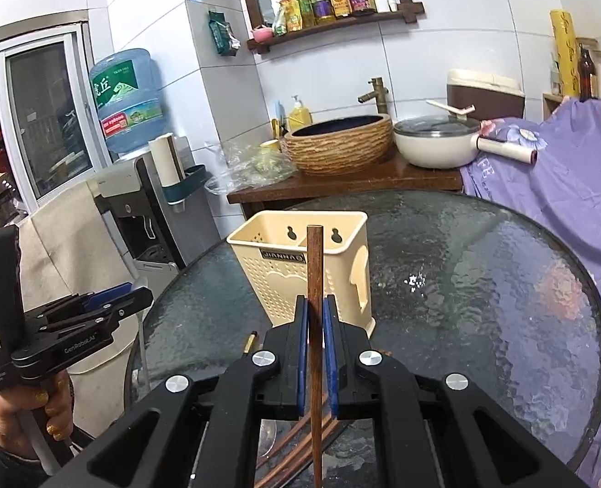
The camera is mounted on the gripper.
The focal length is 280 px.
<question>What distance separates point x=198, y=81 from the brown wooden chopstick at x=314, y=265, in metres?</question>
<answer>1.020 m</answer>
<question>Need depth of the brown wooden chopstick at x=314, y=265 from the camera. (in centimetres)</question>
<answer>11.8 cm</answer>
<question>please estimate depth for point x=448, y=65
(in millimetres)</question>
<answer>852 mm</answer>
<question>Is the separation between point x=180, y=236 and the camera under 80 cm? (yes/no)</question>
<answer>no</answer>
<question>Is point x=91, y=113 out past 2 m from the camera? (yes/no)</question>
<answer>no</answer>
